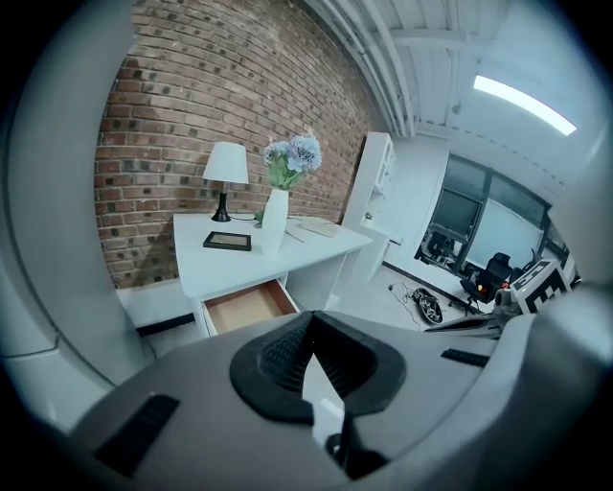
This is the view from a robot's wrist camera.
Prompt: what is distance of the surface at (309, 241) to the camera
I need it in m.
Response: 0.71

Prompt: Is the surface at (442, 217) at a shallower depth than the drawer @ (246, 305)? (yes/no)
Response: No.

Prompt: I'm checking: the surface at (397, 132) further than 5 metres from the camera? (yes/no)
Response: No.

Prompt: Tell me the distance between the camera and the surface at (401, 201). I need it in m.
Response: 2.38

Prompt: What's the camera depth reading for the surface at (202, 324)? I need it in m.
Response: 0.35

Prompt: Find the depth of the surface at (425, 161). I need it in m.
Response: 2.03

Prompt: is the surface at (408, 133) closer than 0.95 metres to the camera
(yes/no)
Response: No.

